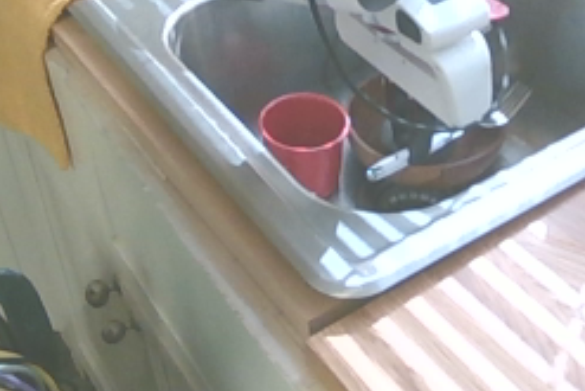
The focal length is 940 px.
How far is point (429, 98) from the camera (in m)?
0.787
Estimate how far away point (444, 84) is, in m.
0.744
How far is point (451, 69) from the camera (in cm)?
74.0
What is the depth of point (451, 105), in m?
0.753
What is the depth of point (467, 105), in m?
0.759
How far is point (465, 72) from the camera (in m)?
0.746
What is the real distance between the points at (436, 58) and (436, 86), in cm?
3.7
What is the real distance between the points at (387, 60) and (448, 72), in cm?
10.5
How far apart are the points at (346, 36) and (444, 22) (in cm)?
17.8
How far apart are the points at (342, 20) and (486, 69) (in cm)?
18.4
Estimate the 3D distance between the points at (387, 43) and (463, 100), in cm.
10.2
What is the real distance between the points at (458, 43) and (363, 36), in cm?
13.4
